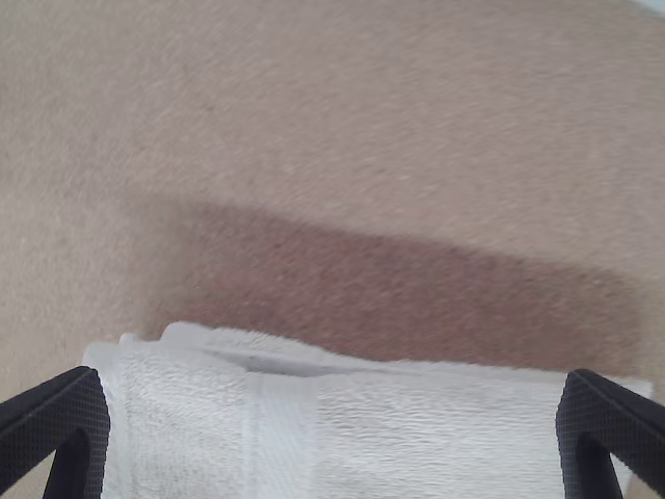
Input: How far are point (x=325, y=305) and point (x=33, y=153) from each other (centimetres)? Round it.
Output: 16
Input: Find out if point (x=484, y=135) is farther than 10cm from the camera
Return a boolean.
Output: True
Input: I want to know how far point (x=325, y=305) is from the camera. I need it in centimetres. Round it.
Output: 23
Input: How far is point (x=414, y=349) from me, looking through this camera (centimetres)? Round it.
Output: 23
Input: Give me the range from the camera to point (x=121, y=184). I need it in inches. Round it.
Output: 9
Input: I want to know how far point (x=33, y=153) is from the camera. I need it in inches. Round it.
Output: 9
